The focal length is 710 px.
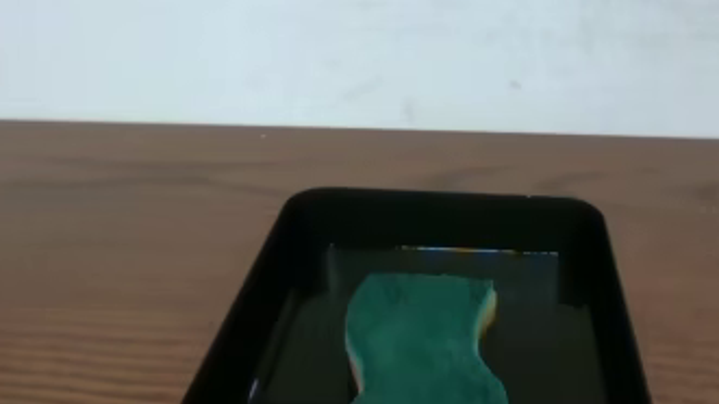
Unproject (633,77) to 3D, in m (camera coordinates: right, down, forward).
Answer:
(0.225, -0.103, 0.567)

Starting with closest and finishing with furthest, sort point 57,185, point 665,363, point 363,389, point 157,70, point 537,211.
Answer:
point 363,389, point 665,363, point 537,211, point 57,185, point 157,70

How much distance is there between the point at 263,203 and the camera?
0.51 meters

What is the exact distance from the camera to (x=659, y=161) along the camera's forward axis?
545 mm

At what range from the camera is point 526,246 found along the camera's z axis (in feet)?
1.40

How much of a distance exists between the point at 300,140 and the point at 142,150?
0.423ft

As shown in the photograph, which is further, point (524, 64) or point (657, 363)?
point (524, 64)

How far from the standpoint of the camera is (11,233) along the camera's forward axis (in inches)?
19.35

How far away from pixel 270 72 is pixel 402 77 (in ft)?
0.37

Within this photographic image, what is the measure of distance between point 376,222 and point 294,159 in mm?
161

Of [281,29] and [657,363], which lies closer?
[657,363]

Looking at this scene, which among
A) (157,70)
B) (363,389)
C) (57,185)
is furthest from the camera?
(157,70)

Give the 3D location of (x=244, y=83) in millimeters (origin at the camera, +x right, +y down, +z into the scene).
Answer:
(-97, -101, 625)

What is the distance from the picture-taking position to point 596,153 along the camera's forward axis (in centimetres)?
56.2

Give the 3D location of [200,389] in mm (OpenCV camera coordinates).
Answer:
(-64, 77, 292)

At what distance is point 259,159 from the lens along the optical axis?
22.74 inches

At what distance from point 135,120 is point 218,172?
142mm

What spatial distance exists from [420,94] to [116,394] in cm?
35.8

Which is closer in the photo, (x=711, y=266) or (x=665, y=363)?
(x=665, y=363)

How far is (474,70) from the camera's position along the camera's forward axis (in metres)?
0.59

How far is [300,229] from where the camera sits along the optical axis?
1.400ft

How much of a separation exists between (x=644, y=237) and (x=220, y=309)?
271 millimetres

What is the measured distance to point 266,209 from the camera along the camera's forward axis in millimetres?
504
